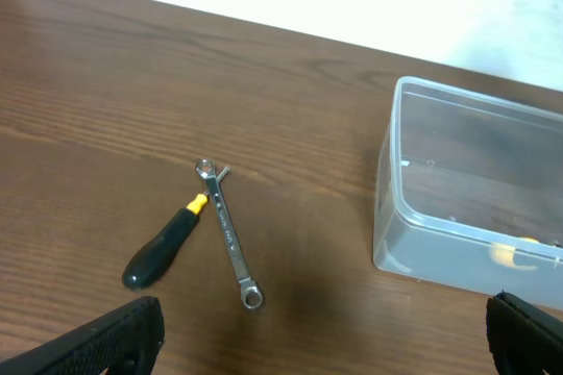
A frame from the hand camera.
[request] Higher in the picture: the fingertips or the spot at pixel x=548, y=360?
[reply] The fingertips are higher in the picture.
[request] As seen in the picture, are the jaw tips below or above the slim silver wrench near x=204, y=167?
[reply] In the picture, the jaw tips are below the slim silver wrench near x=204, y=167.
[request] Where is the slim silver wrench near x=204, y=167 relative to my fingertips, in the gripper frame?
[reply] The fingertips will meet the slim silver wrench near x=204, y=167 after a gripper-frame move of 129mm left, 65mm down and 260mm forward.
